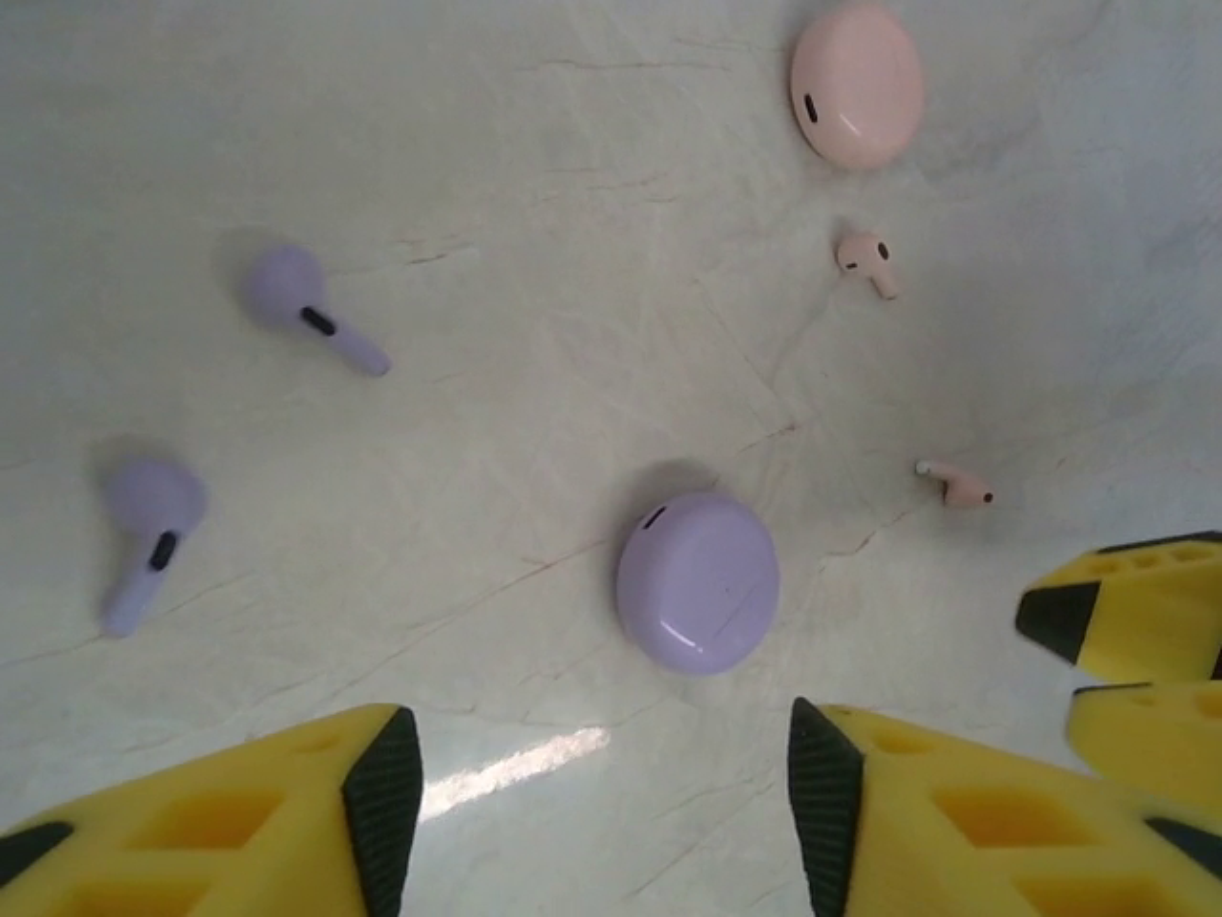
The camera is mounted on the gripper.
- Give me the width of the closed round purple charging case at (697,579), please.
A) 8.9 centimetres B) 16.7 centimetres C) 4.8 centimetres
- C
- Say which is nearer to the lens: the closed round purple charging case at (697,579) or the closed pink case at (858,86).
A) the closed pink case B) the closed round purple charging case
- B
